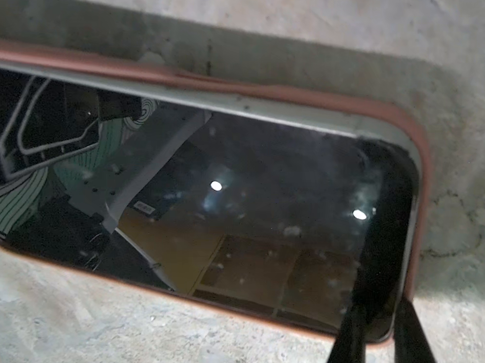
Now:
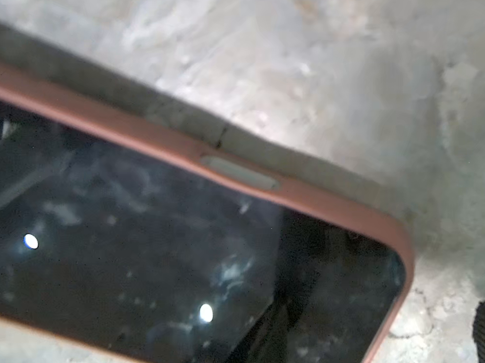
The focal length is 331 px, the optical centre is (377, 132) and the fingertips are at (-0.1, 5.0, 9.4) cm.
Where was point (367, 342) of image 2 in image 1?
[396, 265]
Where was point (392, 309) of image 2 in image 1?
[412, 221]
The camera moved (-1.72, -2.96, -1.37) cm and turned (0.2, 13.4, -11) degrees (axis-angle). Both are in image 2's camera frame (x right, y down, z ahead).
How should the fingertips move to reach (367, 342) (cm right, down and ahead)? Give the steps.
Same point in image 1: (396, 265)
Lens distortion: small
Without the rotation = (396, 265) rotated by (-0.2, -13.4, 11) degrees = (292, 263)
Disparity in y = 263 - 342 = -79 px
Pixels from centre = 263 - 132 = 131 px
Depth = (focal length * move down - pixels from centre * move ahead) / disparity = (331 * (-2.96) - 131 * (-1.37)) / (-79) = (-979.76 - (-179.47)) / (-79) = -800.29 / (-79) = 10.1 cm
Right of the camera ≈ -0.3 cm
Down from the camera ≈ 6.1 cm
From the fingertips = (right, down, depth) - fingertips = (-0.3, 6.1, 10.1) - (-0.1, 5.0, 9.4) = (-0.2, 1.1, 0.7) cm
Between the fingers? maybe
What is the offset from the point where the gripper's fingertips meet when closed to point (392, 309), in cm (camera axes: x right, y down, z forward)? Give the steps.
Same point in image 1: (412, 221)
Lens distortion: small
Without the rotation = (412, 221) rotated by (-0.2, -13.4, 11) degrees = (317, 221)
Disparity in y = 221 - 309 = -88 px
Pixels from centre = 221 - 132 = 89 px
Depth = (focal length * move down - pixels from centre * move ahead) / disparity = (331 * (-2.96) - 89 * (-1.37)) / (-88) = (-979.76 - (-121.93)) / (-88) = -857.83 / (-88) = 9.7 cm
Right of the camera ≈ 0.4 cm
Down from the camera ≈ 4.9 cm
From the fingertips = (right, down, depth) - fingertips = (0.4, 4.9, 9.7) - (-0.1, 5.0, 9.4) = (0.5, -0.1, 0.3) cm
Between the fingers? yes
